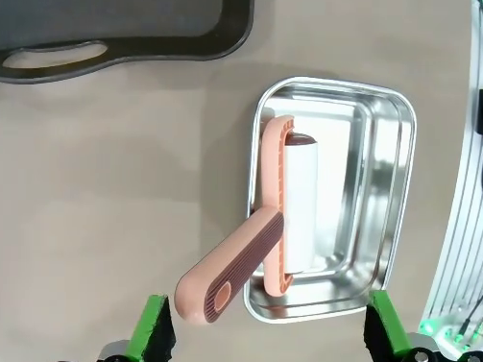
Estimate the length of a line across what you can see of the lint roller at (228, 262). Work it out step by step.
Actual size ≈ 2.3 cm
Edge pixels: (213, 250), (248, 278)
Apparent size = √((248 − 213)² + (278 − 250)²) = 45 px
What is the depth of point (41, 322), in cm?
27.2
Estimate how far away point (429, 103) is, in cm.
30.6
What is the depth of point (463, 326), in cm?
59.8
